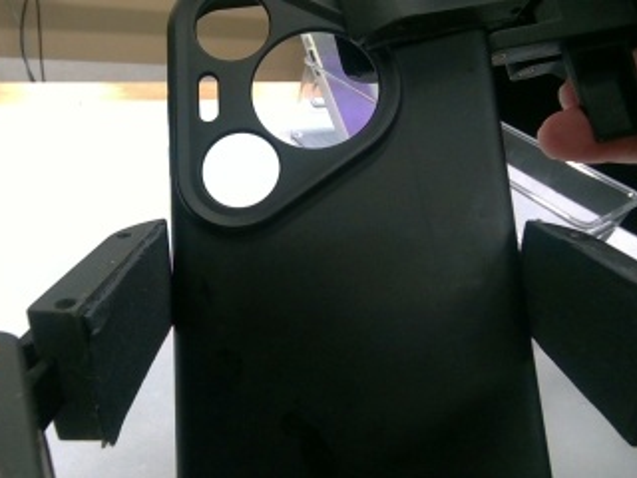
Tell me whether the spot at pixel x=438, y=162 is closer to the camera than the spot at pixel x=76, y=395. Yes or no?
no
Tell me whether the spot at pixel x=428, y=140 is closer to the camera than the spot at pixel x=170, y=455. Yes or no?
yes
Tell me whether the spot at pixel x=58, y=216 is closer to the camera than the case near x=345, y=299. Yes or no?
no
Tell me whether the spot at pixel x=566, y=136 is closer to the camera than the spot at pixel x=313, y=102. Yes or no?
yes
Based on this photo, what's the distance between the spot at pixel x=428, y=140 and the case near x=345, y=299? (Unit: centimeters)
about 3.7 cm
